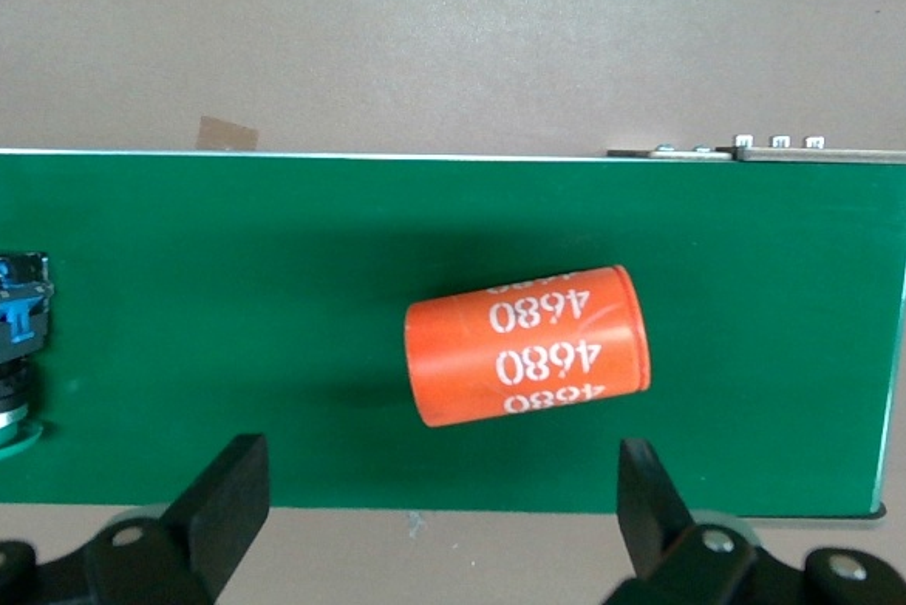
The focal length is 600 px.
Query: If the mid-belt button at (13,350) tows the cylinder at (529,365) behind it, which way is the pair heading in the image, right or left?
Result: left
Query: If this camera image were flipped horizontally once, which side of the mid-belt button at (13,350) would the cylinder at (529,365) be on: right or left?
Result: left
